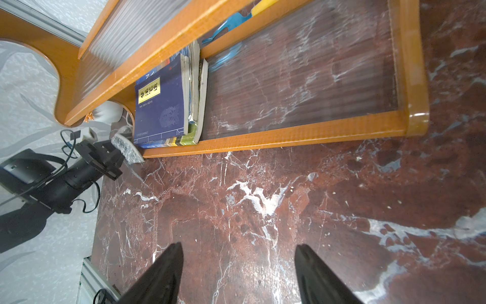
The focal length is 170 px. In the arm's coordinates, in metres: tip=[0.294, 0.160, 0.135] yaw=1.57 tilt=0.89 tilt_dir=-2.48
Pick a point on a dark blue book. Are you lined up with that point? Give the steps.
Dark blue book: pixel (162, 98)
Where the gripper would land if it went straight down: (307, 219)
Gap right in the image ≈ -0.243 m
Gap up in the image ≈ 0.192 m
Image right, in the arm's axes = (cos(yaw), sin(yaw)) = (cos(1.57), sin(1.57)) = (0.001, 1.000)
Image up, in the arm's axes = (-sin(yaw), cos(yaw)) = (-1.000, 0.001)
Move = gap right × image right + gap up × image up = -0.243 × (0.001, 1.000) + 0.192 × (-1.000, 0.001) = (-0.192, -0.243) m
New position = tip + move = (0.294, 0.160) + (-0.192, -0.243) = (0.102, -0.083) m
Distance to move = √((-0.192)² + (-0.243)²) = 0.310 m
Lined up (within 0.02 m)? 0.310 ≥ 0.02, so no
